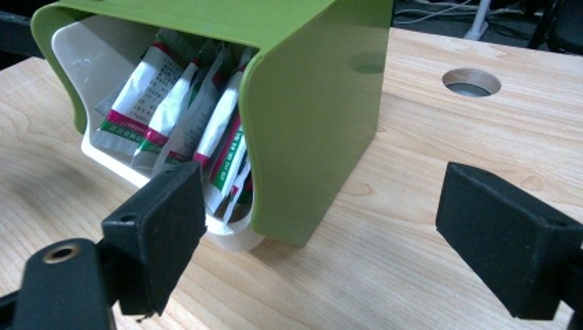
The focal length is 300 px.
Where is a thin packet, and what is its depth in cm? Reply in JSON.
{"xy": [172, 106], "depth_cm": 16.6}
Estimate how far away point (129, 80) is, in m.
0.17
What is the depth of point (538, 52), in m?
0.30
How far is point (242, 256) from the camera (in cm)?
18.6
